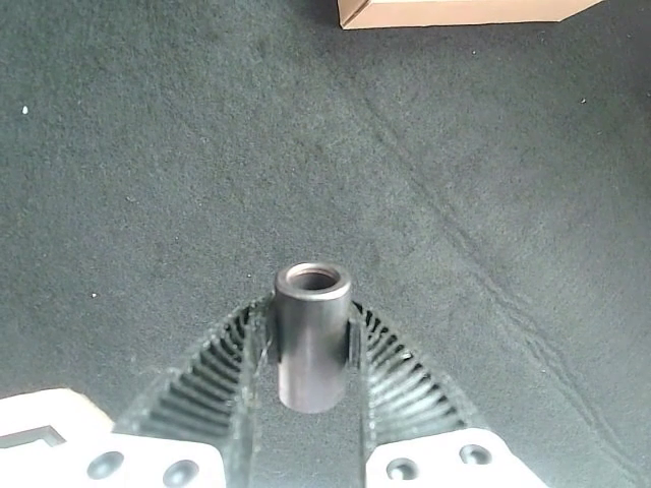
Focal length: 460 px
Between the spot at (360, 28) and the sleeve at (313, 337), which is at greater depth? the spot at (360, 28)
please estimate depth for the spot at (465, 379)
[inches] The camera is 12.6 in from the spot at (465, 379).
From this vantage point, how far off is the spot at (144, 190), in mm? Estimated at 242 mm.
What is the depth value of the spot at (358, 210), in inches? Around 11.4 in.
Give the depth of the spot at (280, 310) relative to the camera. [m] It's 0.120 m away.
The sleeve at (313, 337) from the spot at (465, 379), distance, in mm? roughly 237 mm
